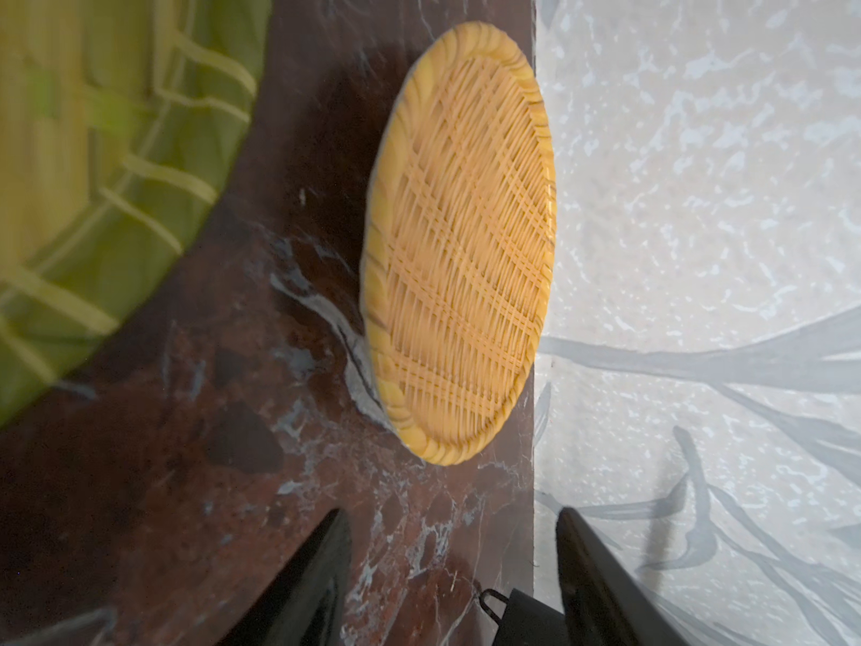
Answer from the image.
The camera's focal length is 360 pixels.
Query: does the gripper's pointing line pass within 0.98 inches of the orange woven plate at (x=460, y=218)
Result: nope
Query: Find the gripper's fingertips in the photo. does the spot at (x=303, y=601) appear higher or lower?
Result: lower
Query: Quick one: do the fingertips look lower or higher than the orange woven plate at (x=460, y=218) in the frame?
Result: lower
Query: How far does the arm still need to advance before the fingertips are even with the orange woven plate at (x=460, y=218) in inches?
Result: 4.2 inches
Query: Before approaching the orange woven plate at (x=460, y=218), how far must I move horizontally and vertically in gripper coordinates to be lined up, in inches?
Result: right 0.1 inches; up 2.0 inches
